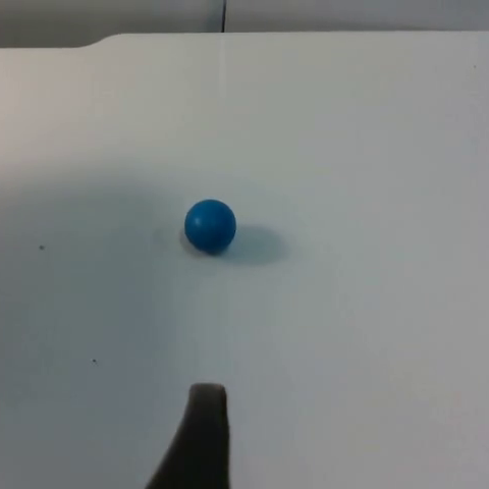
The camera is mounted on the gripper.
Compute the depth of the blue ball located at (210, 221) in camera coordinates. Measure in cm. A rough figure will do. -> 50 cm
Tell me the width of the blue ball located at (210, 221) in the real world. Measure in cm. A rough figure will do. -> 4 cm
